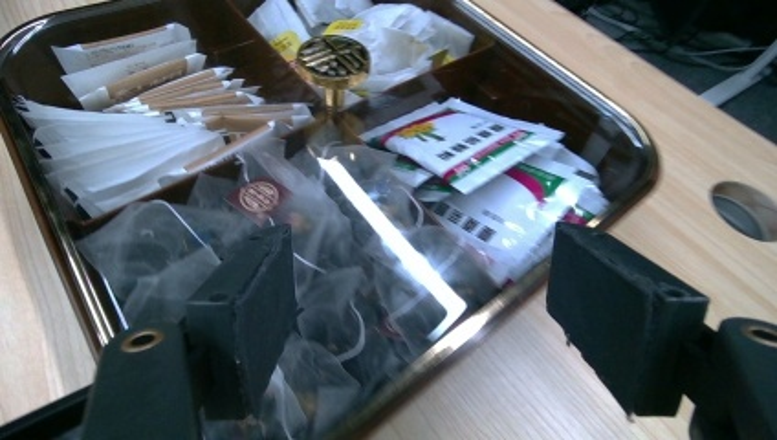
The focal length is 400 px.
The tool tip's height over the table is 0.097 m.
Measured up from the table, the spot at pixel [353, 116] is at 0.046 m.
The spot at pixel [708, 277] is 0.000 m above the table.
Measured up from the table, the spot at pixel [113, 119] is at 0.052 m.
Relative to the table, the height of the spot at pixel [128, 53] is 0.044 m.
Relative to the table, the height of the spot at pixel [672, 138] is 0.000 m.
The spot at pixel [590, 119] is 0.048 m above the table.
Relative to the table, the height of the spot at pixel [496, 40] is 0.053 m.
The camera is 0.195 m above the table.
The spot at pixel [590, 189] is 0.056 m above the table.
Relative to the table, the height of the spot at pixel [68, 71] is 0.042 m.
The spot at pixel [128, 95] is 0.035 m above the table.
